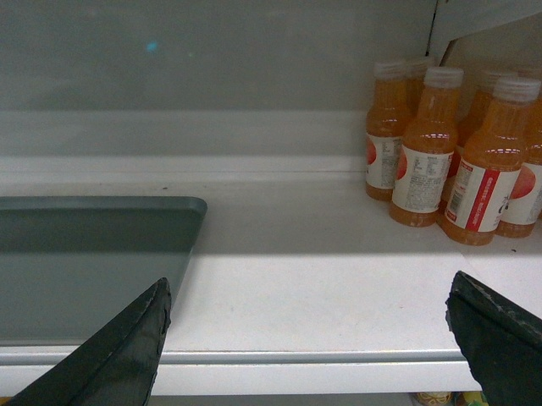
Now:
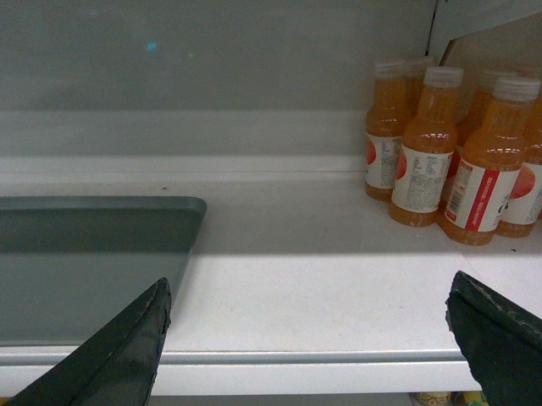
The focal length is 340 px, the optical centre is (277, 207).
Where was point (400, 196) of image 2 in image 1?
[400, 196]
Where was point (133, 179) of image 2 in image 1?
[133, 179]
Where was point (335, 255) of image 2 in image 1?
[336, 255]
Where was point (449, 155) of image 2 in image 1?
[449, 155]
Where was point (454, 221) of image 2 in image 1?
[454, 221]
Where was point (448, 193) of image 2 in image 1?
[448, 193]
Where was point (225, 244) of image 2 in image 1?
[225, 244]
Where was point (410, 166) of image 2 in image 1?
[410, 166]
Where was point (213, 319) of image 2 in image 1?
[214, 319]
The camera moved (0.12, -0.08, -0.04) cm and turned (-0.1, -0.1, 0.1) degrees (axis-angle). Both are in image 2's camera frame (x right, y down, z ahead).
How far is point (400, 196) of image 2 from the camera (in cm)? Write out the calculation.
In image 1: (400, 196)
Lens distortion: small
Without the rotation = (400, 196) rotated by (0.1, 0.1, -0.1) degrees = (401, 195)
Parallax in x = 401 - 400 = 1 px, too small to triangulate
Estimated depth ≈ 44.7 cm
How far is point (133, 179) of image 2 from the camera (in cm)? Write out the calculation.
In image 1: (133, 179)
Lens distortion: small
Without the rotation = (133, 179) rotated by (0.1, 0.1, -0.1) degrees = (134, 179)
Parallax in x = 134 - 133 = 1 px, too small to triangulate
Estimated depth ≈ 56.9 cm
